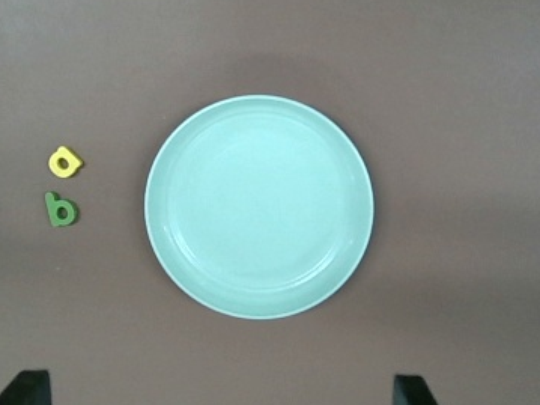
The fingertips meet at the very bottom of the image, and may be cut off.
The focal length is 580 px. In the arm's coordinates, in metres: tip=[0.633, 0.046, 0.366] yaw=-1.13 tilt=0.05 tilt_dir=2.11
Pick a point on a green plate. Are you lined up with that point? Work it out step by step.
Green plate: at (259, 205)
Spot straight below the gripper: (270, 193)
Offset right in the picture ≈ -0.011 m
Offset up in the picture ≈ -0.011 m
Picture right, in the arm's axes = (cos(yaw), sin(yaw)) = (cos(-1.13), sin(-1.13)) = (0.427, -0.904)
Picture up, in the arm's axes = (-sin(yaw), cos(yaw)) = (0.904, 0.427)
Move = offset right × picture right + offset up × picture up = -0.011 × (0.427, -0.904) + (-0.011) × (0.904, 0.427) = (-0.015, 0.005) m
Target = tip + move = (0.633, 0.046) + (-0.015, 0.005) = (0.618, 0.051) m
Length of the move = √((-0.015)² + 0.005²) = 0.016 m
Lined up (within 0.02 m)? 0.016 < 0.02, so yes
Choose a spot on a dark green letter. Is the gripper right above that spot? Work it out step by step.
Dark green letter: at (60, 210)
Spot straight below the gripper: (270, 193)
Offset right in the picture ≈ -0.196 m
Offset up in the picture ≈ -0.016 m
Picture right, in the arm's axes = (cos(yaw), sin(yaw)) = (cos(-1.13), sin(-1.13)) = (0.427, -0.904)
Picture up, in the arm's axes = (-sin(yaw), cos(yaw)) = (0.904, 0.427)
Move = offset right × picture right + offset up × picture up = -0.196 × (0.427, -0.904) + (-0.016) × (0.904, 0.427) = (-0.098, 0.170) m
Target = tip + move = (0.633, 0.046) + (-0.098, 0.170) = (0.535, 0.216) m
Length of the move = √((-0.098)² + 0.170²) = 0.196 m
Lined up (within 0.02 m)? 0.196 ≥ 0.02, so no
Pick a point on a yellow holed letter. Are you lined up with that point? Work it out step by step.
Yellow holed letter: at (63, 161)
Spot straight below the gripper: (270, 193)
Offset right in the picture ≈ -0.191 m
Offset up in the picture ≈ 0.029 m
Picture right, in the arm's axes = (cos(yaw), sin(yaw)) = (cos(-1.13), sin(-1.13)) = (0.427, -0.904)
Picture up, in the arm's axes = (-sin(yaw), cos(yaw)) = (0.904, 0.427)
Move = offset right × picture right + offset up × picture up = -0.191 × (0.427, -0.904) + 0.029 × (0.904, 0.427) = (-0.055, 0.185) m
Target = tip + move = (0.633, 0.046) + (-0.055, 0.185) = (0.578, 0.231) m
Length of the move = √((-0.055)² + 0.185²) = 0.193 m
Lined up (within 0.02 m)? 0.193 ≥ 0.02, so no
